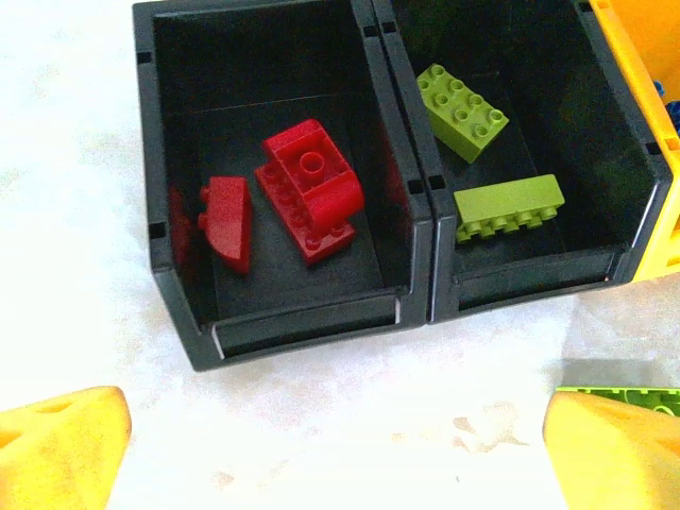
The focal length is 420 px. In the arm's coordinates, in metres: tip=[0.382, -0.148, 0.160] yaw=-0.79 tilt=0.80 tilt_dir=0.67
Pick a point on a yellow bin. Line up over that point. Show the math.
Yellow bin: pixel (641, 31)
Going straight down, the gripper lands at: (307, 406)
Gap right in the picture ≈ 0.214 m
Gap up in the picture ≈ 0.236 m
Picture right, in the arm's axes = (cos(yaw), sin(yaw)) = (cos(-0.79), sin(-0.79)) = (0.704, -0.710)
Picture up, in the arm's axes = (-sin(yaw), cos(yaw)) = (0.710, 0.704)
Move = gap right × picture right + gap up × picture up = 0.214 × (0.704, -0.710) + 0.236 × (0.710, 0.704) = (0.318, 0.014) m
New position = tip + move = (0.382, -0.148) + (0.318, 0.014) = (0.700, -0.134) m
Distance to move = √(0.318² + 0.014²) = 0.318 m
Lined up to begin with (within 0.02 m)? 0.318 ≥ 0.02, so no
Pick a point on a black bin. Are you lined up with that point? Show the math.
Black bin: pixel (232, 73)
Going straight down, the gripper lands at: (307, 406)
Gap right in the picture ≈ -0.052 m
Gap up in the picture ≈ 0.189 m
Picture right, in the arm's axes = (cos(yaw), sin(yaw)) = (cos(-0.79), sin(-0.79)) = (0.704, -0.710)
Picture up, in the arm's axes = (-sin(yaw), cos(yaw)) = (0.710, 0.704)
Move = gap right × picture right + gap up × picture up = -0.052 × (0.704, -0.710) + 0.189 × (0.710, 0.704) = (0.098, 0.170) m
New position = tip + move = (0.382, -0.148) + (0.098, 0.170) = (0.480, 0.022) m
Distance to move = √(0.098² + 0.170²) = 0.196 m
Lined up (within 0.02 m)? 0.196 ≥ 0.02, so no
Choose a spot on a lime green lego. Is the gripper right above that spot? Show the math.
Lime green lego: pixel (506, 206)
Going straight down, the gripper lands at: (307, 406)
Gap right in the picture ≈ 0.107 m
Gap up in the picture ≈ 0.107 m
Picture right, in the arm's axes = (cos(yaw), sin(yaw)) = (cos(-0.79), sin(-0.79)) = (0.704, -0.710)
Picture up, in the arm's axes = (-sin(yaw), cos(yaw)) = (0.710, 0.704)
Move = gap right × picture right + gap up × picture up = 0.107 × (0.704, -0.710) + 0.107 × (0.710, 0.704) = (0.151, -0.001) m
New position = tip + move = (0.382, -0.148) + (0.151, -0.001) = (0.533, -0.149) m
Distance to move = √(0.151² + (-0.001)²) = 0.151 m
Lined up (within 0.02 m)? 0.151 ≥ 0.02, so no
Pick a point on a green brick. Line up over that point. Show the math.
Green brick: pixel (657, 398)
Going straight down, the gripper lands at: (307, 406)
Gap right in the picture ≈ 0.191 m
Gap up in the picture ≈ 0.004 m
Picture right, in the arm's axes = (cos(yaw), sin(yaw)) = (cos(-0.79), sin(-0.79)) = (0.704, -0.710)
Picture up, in the arm's axes = (-sin(yaw), cos(yaw)) = (0.710, 0.704)
Move = gap right × picture right + gap up × picture up = 0.191 × (0.704, -0.710) + 0.004 × (0.710, 0.704) = (0.137, -0.133) m
New position = tip + move = (0.382, -0.148) + (0.137, -0.133) = (0.519, -0.281) m
Distance to move = √(0.137² + (-0.133)²) = 0.191 m
Lined up to begin with (within 0.02 m)? 0.191 ≥ 0.02, so no
